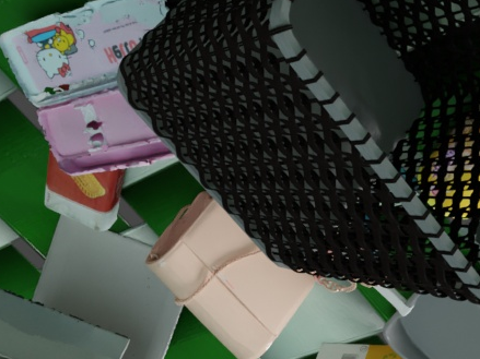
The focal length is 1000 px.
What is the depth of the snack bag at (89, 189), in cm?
100.3
